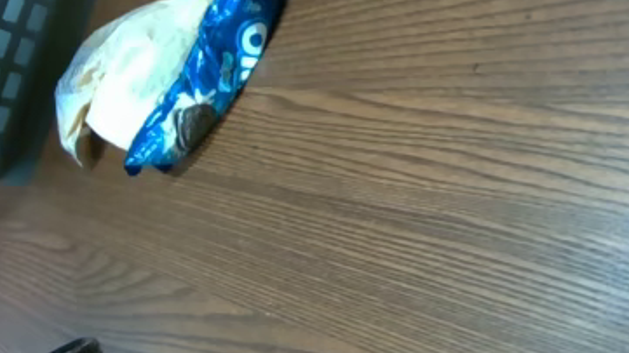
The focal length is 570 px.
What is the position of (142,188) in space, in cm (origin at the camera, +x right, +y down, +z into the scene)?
(-15.2, 1.1, 52.5)

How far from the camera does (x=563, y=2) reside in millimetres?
306

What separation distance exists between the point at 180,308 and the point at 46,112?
1.050 feet

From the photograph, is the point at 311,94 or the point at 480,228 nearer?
the point at 480,228

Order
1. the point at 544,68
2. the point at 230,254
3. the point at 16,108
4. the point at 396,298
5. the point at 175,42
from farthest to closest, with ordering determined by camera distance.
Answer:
the point at 16,108
the point at 175,42
the point at 230,254
the point at 396,298
the point at 544,68

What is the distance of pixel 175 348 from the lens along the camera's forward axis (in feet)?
1.51

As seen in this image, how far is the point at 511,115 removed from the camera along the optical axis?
0.32 m

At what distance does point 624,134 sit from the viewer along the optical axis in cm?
27.4

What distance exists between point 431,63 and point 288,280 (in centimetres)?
17.7

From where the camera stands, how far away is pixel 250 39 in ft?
1.45

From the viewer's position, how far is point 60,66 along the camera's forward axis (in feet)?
2.10

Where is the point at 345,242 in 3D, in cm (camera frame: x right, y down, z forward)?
(2.2, 4.3, 37.3)

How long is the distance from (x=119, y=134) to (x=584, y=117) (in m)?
0.38

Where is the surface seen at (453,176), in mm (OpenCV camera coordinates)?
(84, 0, 332)

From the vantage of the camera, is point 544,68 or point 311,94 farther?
point 311,94

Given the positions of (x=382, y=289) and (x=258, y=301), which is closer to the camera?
(x=382, y=289)

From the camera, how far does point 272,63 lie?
44.9 cm

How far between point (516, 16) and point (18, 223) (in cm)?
57.4

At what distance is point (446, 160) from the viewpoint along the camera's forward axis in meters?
0.34

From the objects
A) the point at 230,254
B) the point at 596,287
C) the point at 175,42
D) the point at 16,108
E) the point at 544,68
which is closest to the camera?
the point at 596,287

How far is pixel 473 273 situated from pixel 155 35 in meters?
0.33

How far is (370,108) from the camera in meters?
0.38
